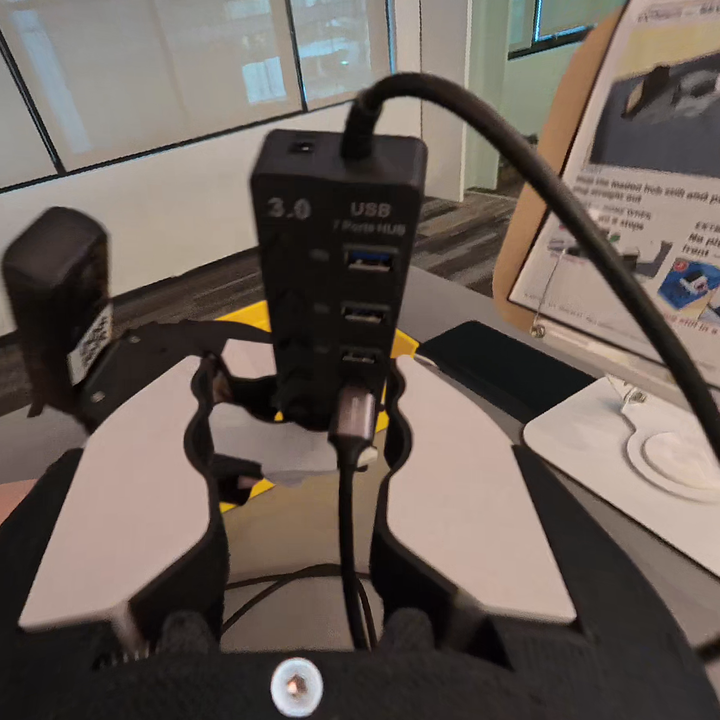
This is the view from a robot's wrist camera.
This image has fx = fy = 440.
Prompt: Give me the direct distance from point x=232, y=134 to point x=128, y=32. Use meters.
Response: around 0.681 metres

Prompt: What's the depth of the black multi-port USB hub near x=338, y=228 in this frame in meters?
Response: around 0.121 metres

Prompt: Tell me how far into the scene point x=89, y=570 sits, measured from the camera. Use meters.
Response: around 0.060 metres

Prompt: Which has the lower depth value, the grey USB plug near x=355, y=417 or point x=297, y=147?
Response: point x=297, y=147

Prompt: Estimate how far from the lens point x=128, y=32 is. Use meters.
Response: around 2.215 metres

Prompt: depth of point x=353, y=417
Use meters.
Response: around 0.167 metres

